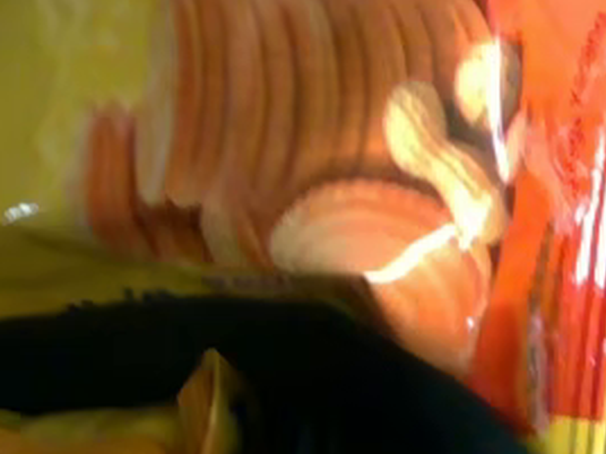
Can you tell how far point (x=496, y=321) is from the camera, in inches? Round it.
about 3 inches
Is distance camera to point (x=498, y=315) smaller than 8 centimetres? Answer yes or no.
yes
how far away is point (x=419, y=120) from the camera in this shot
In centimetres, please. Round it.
about 6 centimetres
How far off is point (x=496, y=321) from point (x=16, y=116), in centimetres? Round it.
about 5 centimetres
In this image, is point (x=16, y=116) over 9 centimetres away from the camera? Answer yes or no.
no
